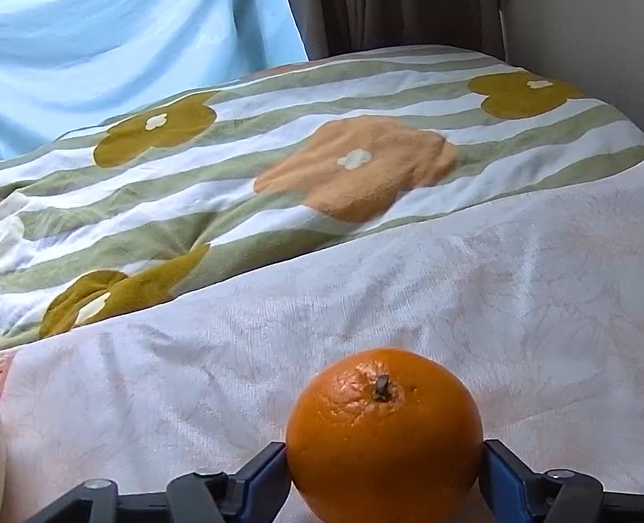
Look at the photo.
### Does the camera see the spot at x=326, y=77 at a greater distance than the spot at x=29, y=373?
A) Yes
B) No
A

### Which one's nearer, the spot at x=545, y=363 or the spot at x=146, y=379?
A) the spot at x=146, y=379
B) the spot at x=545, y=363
B

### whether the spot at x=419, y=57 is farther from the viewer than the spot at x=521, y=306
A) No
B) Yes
B

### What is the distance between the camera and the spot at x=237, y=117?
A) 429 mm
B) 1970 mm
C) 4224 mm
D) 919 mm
D

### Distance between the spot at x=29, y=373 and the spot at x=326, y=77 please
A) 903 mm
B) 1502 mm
A

